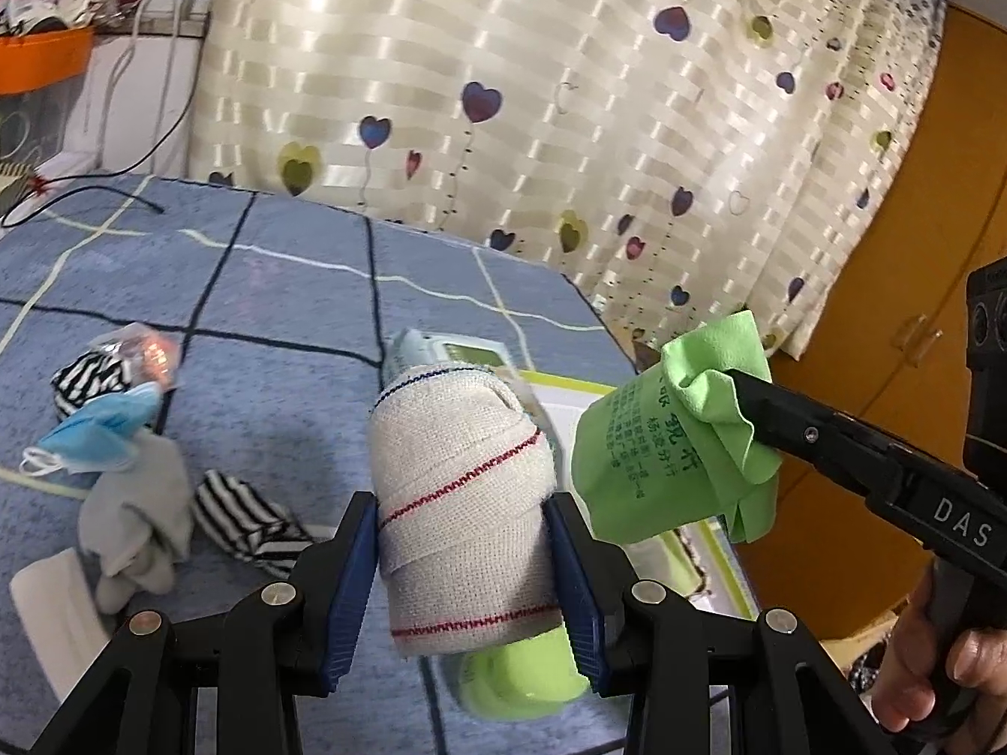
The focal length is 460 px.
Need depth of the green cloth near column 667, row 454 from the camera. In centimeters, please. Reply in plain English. As far as I can tell, the green cloth near column 667, row 454 is 15.8 centimeters from the camera.
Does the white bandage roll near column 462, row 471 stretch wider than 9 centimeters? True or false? False
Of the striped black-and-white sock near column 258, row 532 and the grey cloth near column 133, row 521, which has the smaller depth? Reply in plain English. Between the striped black-and-white sock near column 258, row 532 and the grey cloth near column 133, row 521, the one closer to the camera is the grey cloth.
